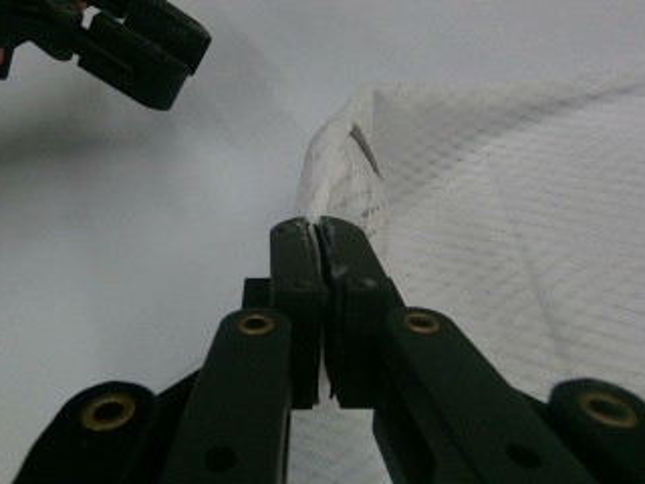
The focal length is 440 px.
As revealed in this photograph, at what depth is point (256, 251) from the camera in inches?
8.03

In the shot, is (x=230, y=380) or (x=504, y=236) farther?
(x=504, y=236)

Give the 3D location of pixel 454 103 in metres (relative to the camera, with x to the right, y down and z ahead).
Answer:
(0.066, -0.070, 0.226)

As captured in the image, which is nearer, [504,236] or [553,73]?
[504,236]

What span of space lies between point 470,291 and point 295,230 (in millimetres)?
104

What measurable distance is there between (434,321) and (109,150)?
0.806 feet

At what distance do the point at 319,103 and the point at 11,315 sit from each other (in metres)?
0.20

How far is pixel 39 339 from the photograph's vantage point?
20.3 centimetres

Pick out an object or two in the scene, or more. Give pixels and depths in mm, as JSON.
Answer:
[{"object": "bunched fabric", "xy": [345, 186], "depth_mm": 137}]

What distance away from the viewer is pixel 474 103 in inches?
8.79

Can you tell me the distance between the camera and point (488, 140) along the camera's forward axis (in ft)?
0.69

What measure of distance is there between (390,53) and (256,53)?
3.27 inches

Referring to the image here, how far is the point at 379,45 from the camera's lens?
0.838 feet

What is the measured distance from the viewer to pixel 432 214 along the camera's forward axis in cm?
19.8

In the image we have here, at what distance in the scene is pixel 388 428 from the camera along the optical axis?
2.93 inches

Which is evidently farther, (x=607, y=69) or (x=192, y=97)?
(x=192, y=97)

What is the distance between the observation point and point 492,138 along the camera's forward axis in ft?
0.69

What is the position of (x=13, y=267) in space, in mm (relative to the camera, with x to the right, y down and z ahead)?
(-172, 14, 229)
